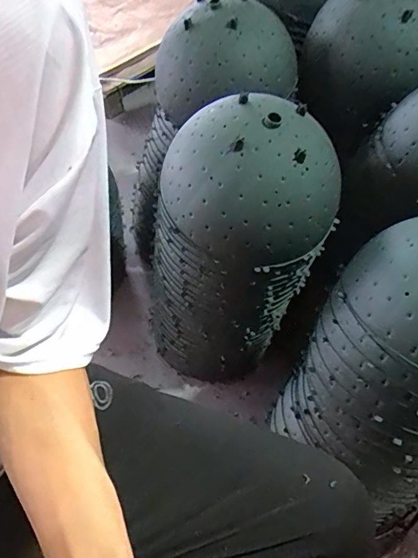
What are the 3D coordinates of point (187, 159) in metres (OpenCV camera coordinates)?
(-0.033, -0.184, 0.684)

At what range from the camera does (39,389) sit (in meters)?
0.354

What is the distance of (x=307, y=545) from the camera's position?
0.425 metres

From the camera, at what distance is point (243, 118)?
2.193 ft

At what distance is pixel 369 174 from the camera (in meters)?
0.888

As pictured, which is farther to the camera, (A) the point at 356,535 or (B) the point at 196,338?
(B) the point at 196,338

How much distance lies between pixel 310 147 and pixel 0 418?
542 mm

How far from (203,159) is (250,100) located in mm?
132

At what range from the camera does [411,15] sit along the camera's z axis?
88.6cm

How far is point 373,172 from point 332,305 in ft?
1.108

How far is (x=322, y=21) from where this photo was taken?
101.9cm

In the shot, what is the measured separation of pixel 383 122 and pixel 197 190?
463 millimetres

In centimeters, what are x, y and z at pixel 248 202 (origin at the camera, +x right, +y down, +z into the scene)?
(5.8, -11.2, 65.0)

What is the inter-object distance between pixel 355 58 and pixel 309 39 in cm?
20.1

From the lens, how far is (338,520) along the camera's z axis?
0.430 m

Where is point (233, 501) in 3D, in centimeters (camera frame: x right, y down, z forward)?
(2.4, 21.5, 43.1)

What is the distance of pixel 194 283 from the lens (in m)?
0.802

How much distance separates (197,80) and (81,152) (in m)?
0.708

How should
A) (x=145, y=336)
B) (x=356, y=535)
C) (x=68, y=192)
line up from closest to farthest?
1. (x=68, y=192)
2. (x=356, y=535)
3. (x=145, y=336)

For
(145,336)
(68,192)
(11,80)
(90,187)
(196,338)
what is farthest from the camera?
(145,336)

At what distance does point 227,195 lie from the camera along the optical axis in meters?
0.647

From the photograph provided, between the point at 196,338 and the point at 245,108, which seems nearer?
the point at 245,108

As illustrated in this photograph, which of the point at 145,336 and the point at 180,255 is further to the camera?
the point at 145,336
